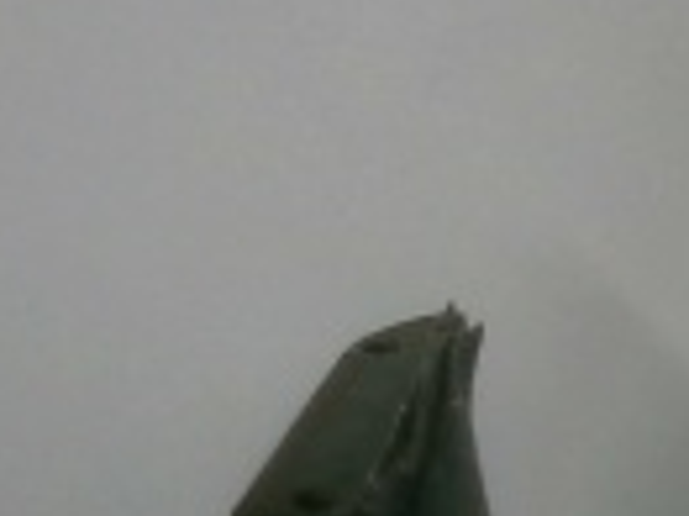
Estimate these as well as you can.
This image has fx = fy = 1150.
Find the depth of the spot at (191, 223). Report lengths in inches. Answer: 6.1
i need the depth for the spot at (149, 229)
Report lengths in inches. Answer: 6.2
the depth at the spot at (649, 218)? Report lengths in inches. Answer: 5.5
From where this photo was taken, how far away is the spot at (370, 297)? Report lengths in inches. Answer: 5.7
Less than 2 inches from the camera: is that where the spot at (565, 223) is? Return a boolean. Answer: false
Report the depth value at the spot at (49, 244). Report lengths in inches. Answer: 6.3
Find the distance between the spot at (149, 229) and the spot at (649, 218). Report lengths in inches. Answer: 2.5
